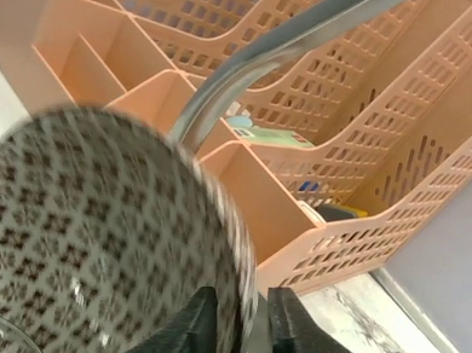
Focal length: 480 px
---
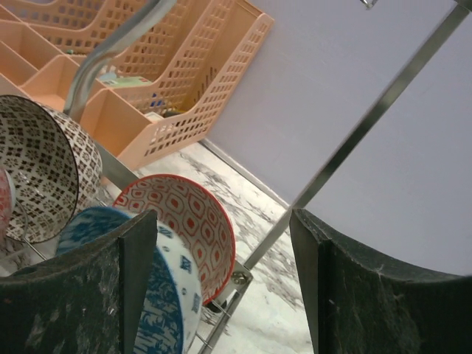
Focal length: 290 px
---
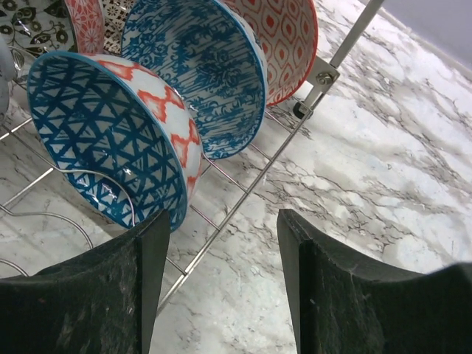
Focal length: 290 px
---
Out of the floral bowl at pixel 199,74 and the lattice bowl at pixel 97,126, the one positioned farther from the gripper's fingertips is the floral bowl.
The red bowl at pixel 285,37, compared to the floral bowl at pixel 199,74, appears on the right side in the image.
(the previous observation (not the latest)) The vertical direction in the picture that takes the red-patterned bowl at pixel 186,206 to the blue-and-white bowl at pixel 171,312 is down.
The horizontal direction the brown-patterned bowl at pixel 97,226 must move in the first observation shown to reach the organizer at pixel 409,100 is right.
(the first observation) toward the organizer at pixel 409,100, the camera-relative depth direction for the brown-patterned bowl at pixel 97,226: farther
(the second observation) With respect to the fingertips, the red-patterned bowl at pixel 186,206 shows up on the left side of the frame.
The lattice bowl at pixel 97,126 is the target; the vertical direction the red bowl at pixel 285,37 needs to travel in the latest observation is down.
